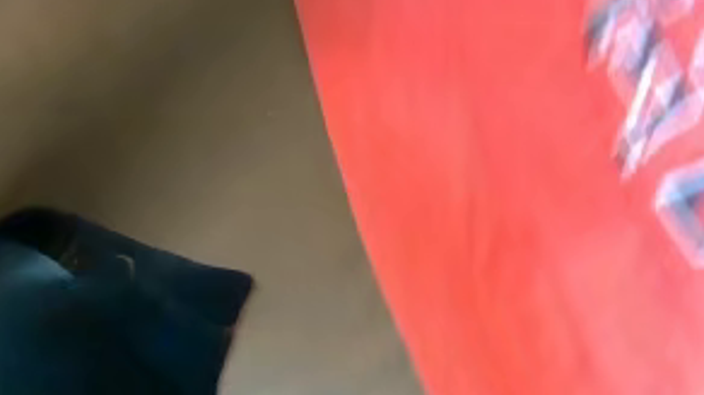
1. depth from camera for the spot at pixel [39, 68]
(a) 69 centimetres
(b) 19 centimetres
(c) 45 centimetres
(d) 29 centimetres
d
2. Let me know the depth of the spot at pixel [329, 116].
(a) 30 centimetres
(b) 7 centimetres
(c) 15 centimetres
a
3. how far away is the spot at pixel [613, 381] from the camera in this shot
(a) 29 centimetres
(b) 60 centimetres
a
4. Quick one: depth of the spot at pixel [112, 152]?
(a) 6 centimetres
(b) 17 centimetres
(c) 29 centimetres
(d) 10 centimetres
c
